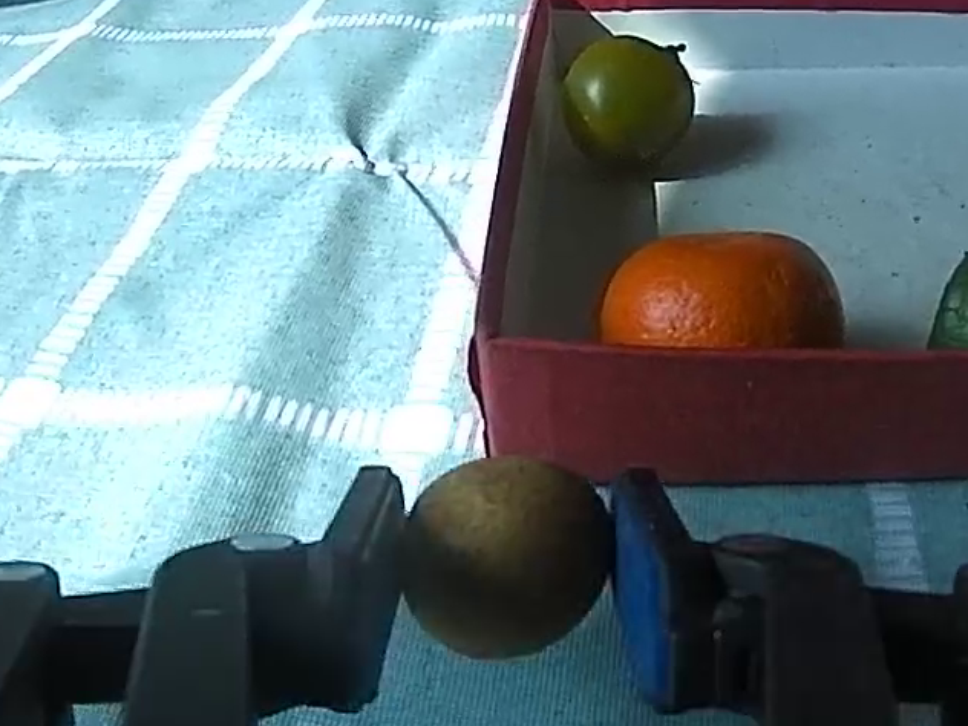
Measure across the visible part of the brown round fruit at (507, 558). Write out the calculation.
Physical size ~ 2.5 cm
Endpoints: (499, 657), (516, 457)
Size in the image = sqrt((516 - 499)**2 + (657 - 457)**2) = 201 px
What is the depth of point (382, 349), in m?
0.243
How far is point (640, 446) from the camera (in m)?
0.196
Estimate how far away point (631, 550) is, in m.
0.122
